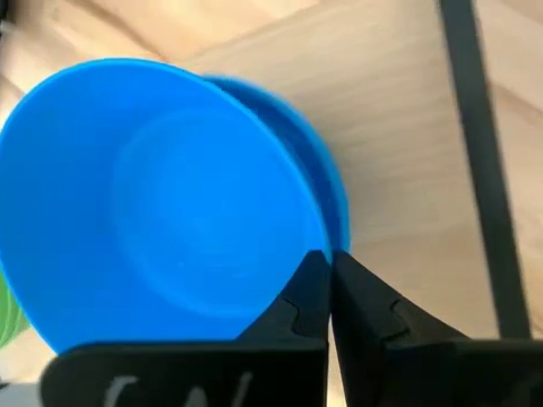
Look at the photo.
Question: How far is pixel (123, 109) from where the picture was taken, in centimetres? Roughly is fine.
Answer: 13

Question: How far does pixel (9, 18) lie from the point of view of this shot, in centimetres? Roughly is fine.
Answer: 47

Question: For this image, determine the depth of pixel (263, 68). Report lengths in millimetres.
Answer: 183

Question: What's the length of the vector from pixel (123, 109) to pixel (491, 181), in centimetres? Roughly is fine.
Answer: 13

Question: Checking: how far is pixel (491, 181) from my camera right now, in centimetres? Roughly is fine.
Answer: 13

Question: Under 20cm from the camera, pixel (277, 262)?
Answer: Yes.

